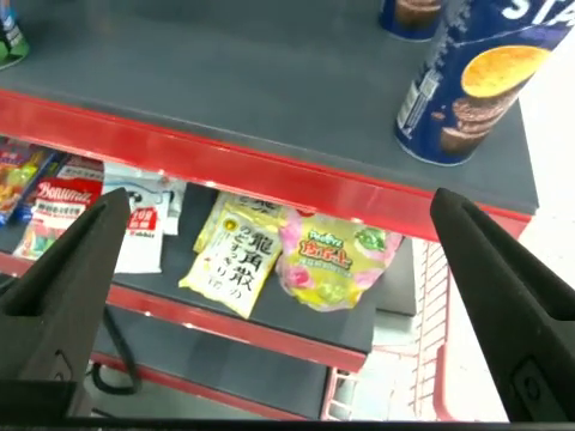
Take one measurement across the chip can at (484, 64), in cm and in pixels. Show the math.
Actual size: about 6.1 cm
Endpoints: (439, 29), (518, 91)
Size in pixels = sqrt((518 - 439)^2 + (91 - 29)^2) = 100 px
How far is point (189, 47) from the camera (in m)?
0.38
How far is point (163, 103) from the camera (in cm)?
32.9
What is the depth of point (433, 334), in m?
0.50
